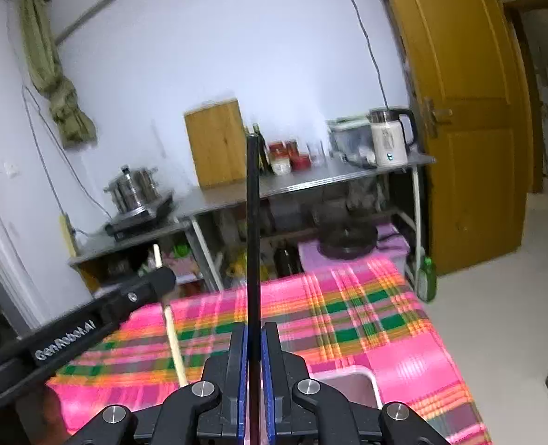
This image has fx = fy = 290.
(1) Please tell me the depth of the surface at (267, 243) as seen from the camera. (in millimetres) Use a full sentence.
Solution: The distance from the camera to the surface at (267, 243) is 1669 mm.
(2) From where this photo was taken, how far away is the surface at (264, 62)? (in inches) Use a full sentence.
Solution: From the lens, the surface at (264, 62) is about 55.0 in away.
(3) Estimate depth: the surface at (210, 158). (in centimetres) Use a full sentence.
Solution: The distance from the camera to the surface at (210, 158) is 152.4 cm.
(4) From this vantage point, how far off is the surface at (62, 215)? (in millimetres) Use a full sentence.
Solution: The surface at (62, 215) is at a depth of 1189 mm.
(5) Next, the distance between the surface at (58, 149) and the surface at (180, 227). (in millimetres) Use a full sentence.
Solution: Taking depth into account, the surface at (58, 149) and the surface at (180, 227) are 954 mm apart.
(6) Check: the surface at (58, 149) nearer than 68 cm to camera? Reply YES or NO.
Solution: NO
